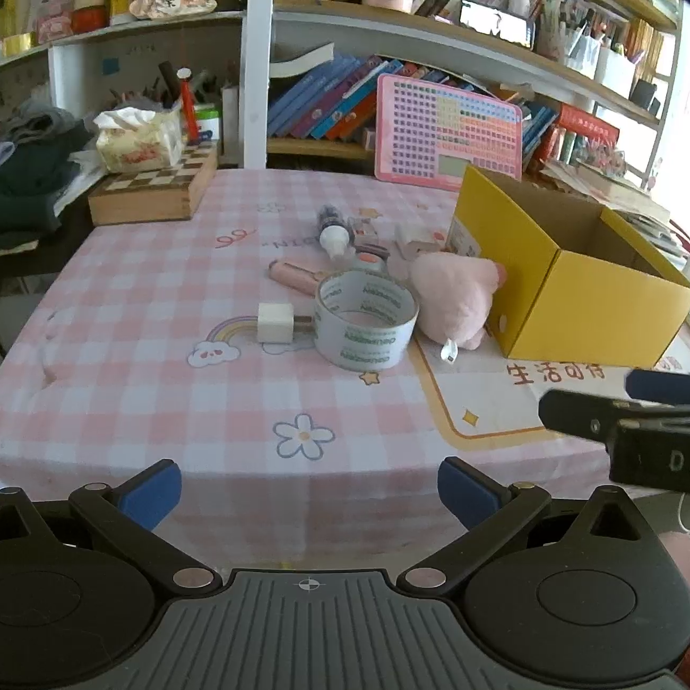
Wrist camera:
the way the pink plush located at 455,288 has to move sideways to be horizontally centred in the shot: left.
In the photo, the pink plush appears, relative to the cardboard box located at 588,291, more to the left.
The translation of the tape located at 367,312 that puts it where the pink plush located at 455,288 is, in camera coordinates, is 62 mm right, 12 mm up and 67 mm back.
